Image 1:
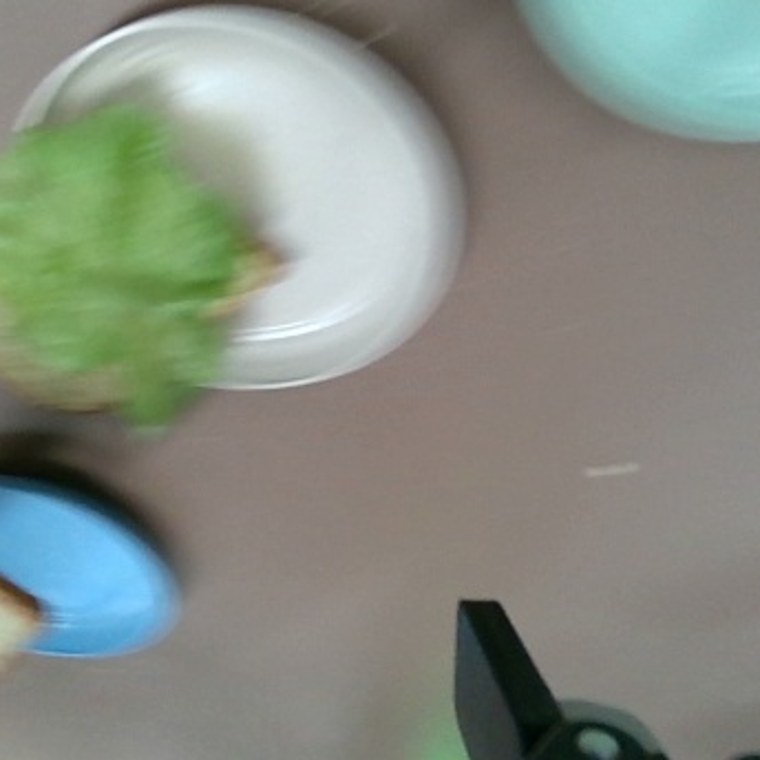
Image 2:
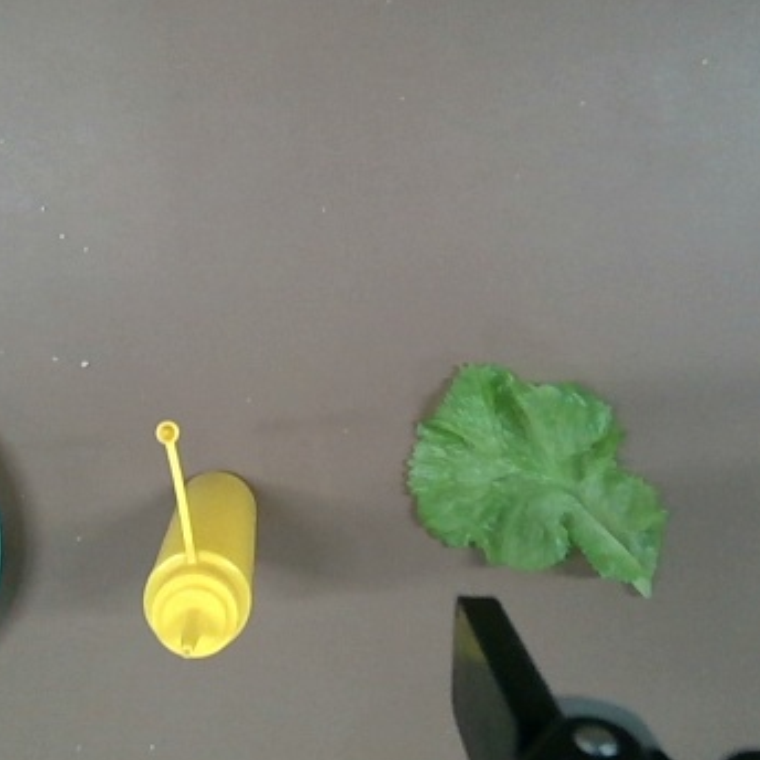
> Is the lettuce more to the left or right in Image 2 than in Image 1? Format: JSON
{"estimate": "right"}
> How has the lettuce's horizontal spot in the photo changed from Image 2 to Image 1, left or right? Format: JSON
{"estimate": "left"}
